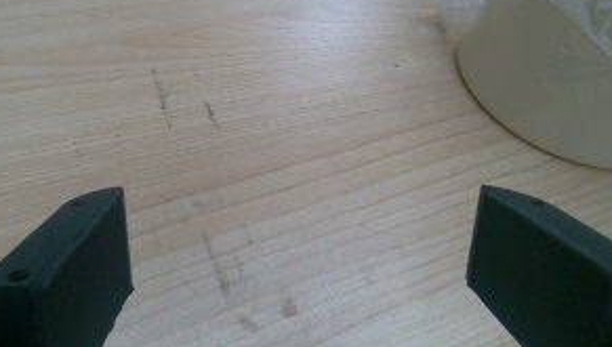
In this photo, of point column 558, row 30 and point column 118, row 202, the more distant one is point column 558, row 30.
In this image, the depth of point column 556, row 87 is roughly 210 millimetres.
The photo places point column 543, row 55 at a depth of 205 millimetres.
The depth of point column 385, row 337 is 169 millimetres.
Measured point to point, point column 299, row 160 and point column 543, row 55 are 111 millimetres apart.
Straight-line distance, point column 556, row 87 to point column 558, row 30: 29 millimetres.
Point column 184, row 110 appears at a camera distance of 218 millimetres.
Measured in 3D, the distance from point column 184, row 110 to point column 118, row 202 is 133 millimetres.
